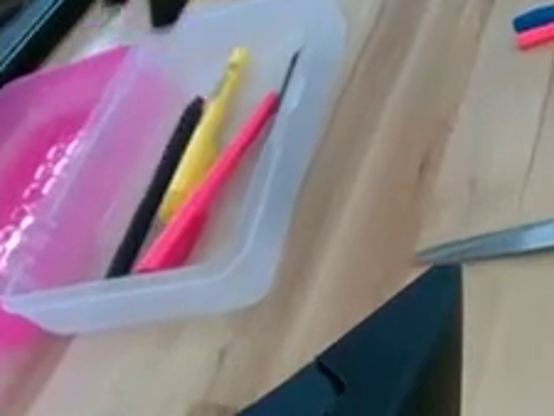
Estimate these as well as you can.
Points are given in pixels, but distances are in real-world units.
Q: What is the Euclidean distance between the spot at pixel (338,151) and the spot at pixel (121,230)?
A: 12.3 centimeters.
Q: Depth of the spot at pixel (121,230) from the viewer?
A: 44.9 centimeters.
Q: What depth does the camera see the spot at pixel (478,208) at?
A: 33.0 centimeters.
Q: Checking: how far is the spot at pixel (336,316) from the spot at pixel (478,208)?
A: 7.4 centimeters.
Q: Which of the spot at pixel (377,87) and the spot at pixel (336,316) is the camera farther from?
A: The spot at pixel (377,87).
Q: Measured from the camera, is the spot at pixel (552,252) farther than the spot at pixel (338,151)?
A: No.
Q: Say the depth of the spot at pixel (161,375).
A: 36.9 centimeters.
